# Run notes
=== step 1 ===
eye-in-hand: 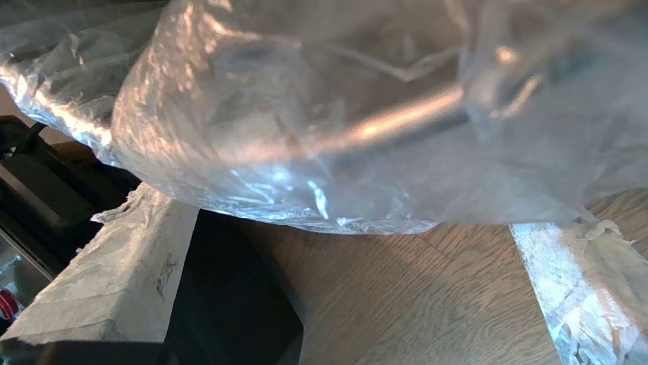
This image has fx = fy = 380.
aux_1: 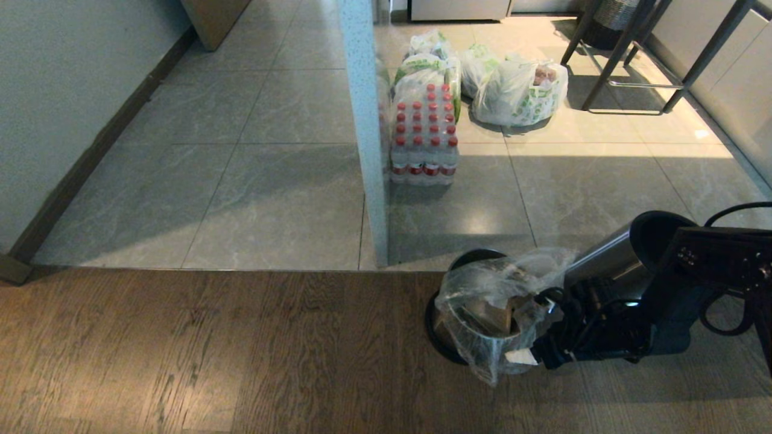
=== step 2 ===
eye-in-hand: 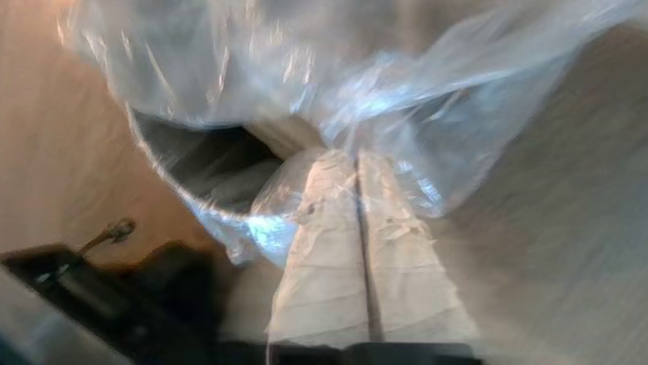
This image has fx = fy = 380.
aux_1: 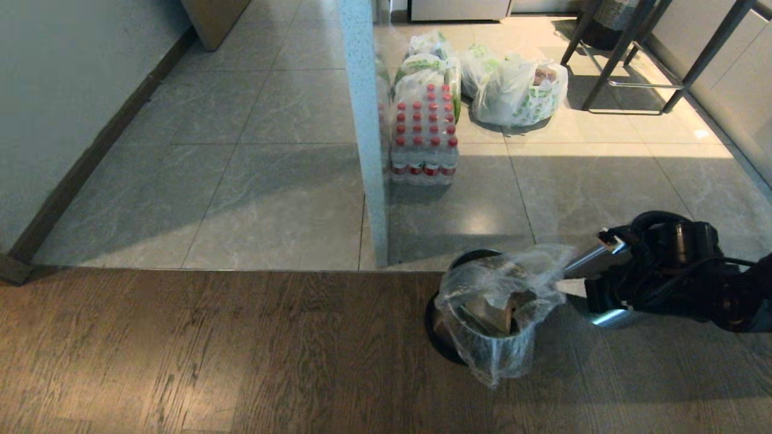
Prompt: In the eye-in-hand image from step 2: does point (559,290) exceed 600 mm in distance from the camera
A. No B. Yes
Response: A

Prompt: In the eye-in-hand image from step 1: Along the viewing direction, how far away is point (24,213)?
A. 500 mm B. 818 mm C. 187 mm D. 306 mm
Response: D

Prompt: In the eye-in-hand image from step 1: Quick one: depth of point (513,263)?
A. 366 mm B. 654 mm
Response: A

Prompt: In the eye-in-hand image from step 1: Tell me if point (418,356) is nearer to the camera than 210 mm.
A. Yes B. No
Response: B

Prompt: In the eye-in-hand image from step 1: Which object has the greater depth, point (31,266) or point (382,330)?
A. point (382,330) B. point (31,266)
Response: A

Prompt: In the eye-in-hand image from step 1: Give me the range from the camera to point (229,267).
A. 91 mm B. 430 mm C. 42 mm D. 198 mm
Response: B

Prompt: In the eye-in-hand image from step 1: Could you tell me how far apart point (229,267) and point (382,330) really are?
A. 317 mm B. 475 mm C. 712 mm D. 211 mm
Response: D

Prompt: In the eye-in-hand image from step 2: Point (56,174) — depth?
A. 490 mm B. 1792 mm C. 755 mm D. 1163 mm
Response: C

